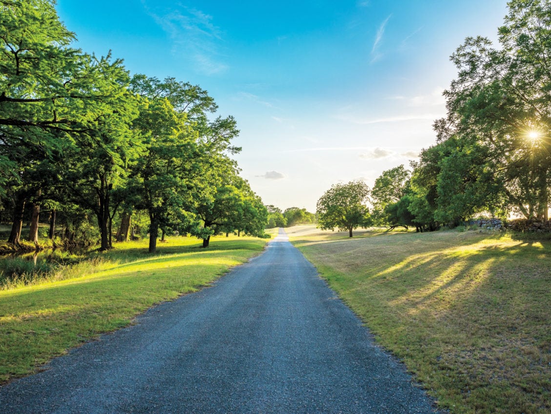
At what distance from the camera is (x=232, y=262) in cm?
2112

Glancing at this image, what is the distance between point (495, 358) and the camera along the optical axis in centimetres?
530

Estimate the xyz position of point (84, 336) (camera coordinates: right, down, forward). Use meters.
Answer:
(-4.12, 2.80, 6.52)

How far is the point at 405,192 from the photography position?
205 ft

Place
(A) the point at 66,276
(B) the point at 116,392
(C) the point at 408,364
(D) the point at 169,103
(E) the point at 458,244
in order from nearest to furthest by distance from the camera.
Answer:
(B) the point at 116,392 → (C) the point at 408,364 → (A) the point at 66,276 → (E) the point at 458,244 → (D) the point at 169,103

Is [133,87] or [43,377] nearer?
[43,377]

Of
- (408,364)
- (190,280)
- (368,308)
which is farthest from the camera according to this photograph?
(190,280)

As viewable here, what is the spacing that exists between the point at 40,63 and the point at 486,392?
41.7 feet

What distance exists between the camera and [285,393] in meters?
4.23

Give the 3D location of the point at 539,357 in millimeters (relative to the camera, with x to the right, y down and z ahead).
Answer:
(4854, 2767, 5166)

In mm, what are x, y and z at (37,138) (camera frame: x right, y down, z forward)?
(-7922, -2274, 10102)

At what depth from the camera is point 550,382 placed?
173 inches

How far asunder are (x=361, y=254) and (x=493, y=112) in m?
13.0

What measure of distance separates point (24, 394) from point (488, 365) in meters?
7.35

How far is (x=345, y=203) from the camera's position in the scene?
60.3 meters

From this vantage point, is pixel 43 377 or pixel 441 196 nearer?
pixel 43 377

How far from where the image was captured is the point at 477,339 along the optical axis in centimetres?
613

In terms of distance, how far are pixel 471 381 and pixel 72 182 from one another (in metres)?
33.1

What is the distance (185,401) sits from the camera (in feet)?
13.2

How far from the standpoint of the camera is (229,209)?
38.1 metres

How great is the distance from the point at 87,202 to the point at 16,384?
30244 mm

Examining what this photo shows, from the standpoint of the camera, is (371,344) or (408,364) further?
(371,344)

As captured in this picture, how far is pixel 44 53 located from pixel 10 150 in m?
7.74
